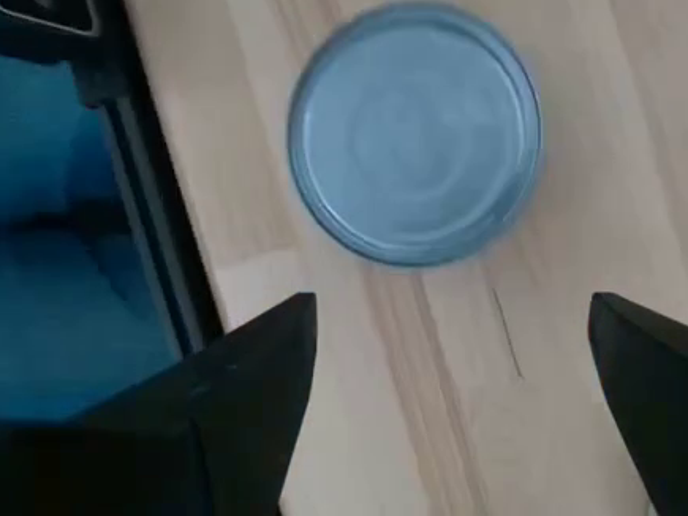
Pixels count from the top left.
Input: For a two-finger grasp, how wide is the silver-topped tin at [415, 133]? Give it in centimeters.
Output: Approximately 8.7 centimeters.
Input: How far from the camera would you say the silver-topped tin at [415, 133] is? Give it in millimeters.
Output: Approximately 176 millimeters.
